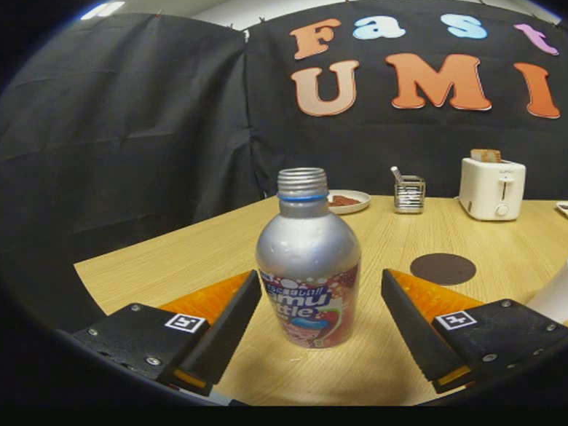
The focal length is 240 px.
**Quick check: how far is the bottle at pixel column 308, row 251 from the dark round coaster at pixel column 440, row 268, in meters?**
0.266 meters

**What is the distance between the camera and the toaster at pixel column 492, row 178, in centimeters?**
42.1 centimeters

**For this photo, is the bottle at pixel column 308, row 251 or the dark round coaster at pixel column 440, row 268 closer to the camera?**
the bottle

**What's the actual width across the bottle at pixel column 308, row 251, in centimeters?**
6.9 centimeters

